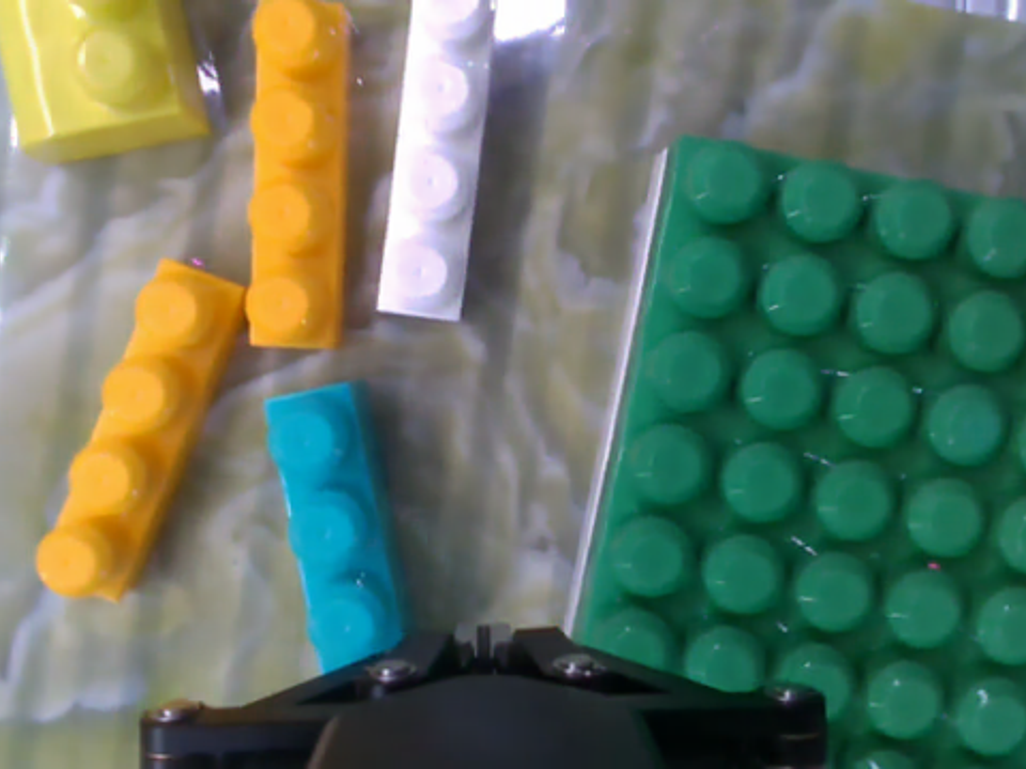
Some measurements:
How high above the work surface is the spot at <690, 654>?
It's 59 mm up.
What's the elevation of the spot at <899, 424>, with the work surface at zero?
Its height is 63 mm.
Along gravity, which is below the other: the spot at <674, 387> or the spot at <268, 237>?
The spot at <268, 237> is lower.
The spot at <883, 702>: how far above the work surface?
It's 61 mm up.
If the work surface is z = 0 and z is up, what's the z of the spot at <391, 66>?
Its height is 0 mm.
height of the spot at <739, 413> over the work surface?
It's 56 mm up.
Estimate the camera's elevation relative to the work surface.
It's 380 mm up.
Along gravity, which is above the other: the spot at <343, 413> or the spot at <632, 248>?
It's the spot at <343, 413>.
